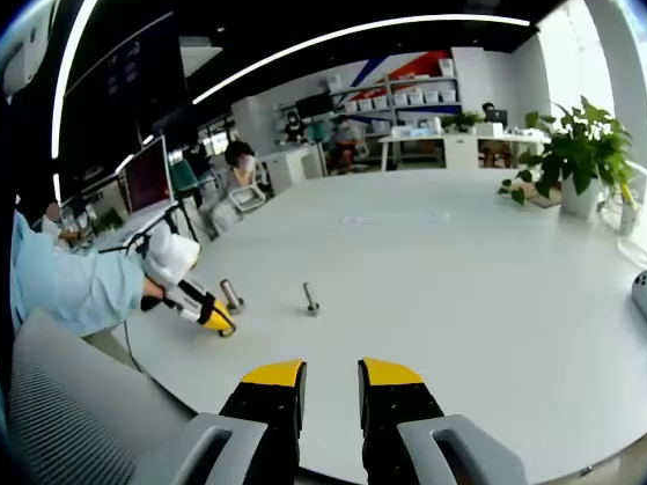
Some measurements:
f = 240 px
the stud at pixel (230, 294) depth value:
40.9 cm
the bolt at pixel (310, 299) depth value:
37.0 cm
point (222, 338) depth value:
36.7 cm
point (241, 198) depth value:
231.7 cm
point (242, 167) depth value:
231.3 cm
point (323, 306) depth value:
39.6 cm
